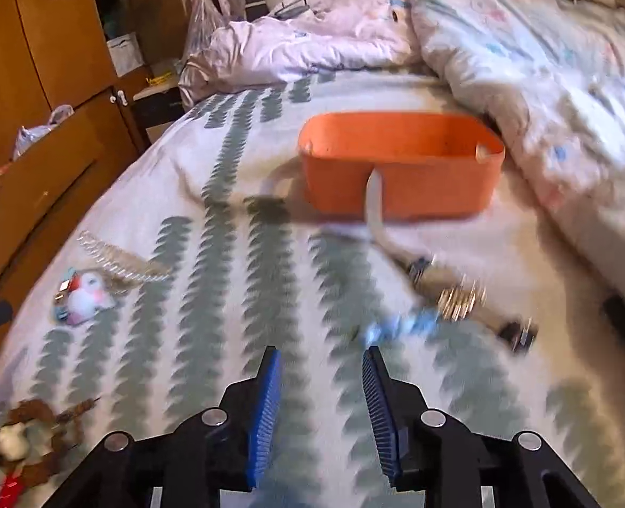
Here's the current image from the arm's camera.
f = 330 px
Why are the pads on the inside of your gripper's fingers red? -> They're blue, not red.
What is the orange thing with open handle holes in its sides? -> A plastic basket.
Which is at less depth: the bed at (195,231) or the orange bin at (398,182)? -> the orange bin
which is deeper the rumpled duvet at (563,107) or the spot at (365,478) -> the rumpled duvet at (563,107)
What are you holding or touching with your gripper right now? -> Nothing, my gripper is open and empty.
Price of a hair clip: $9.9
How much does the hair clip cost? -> $9.9
